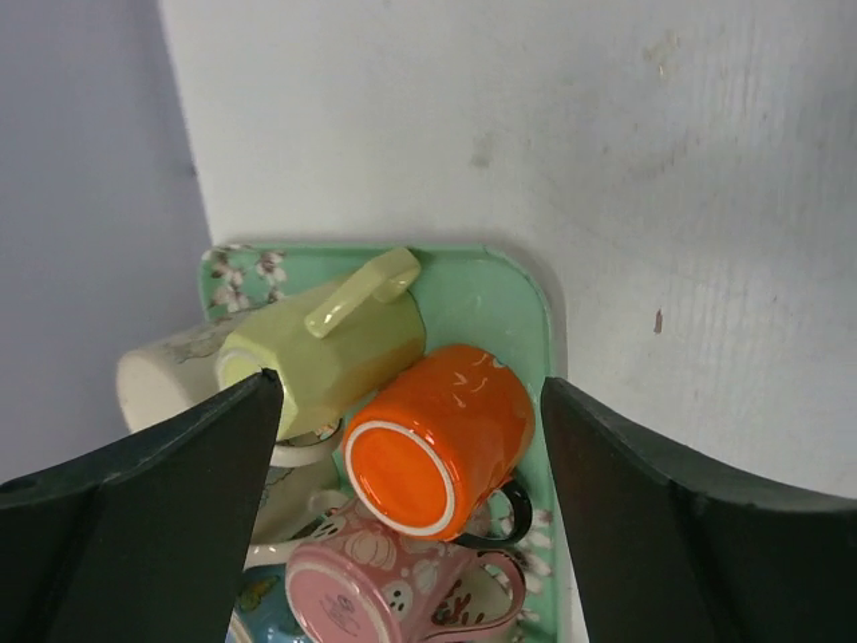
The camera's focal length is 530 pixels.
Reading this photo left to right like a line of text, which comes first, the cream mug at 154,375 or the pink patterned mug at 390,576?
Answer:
the cream mug
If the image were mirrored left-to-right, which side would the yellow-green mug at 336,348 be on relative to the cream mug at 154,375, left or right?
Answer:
left
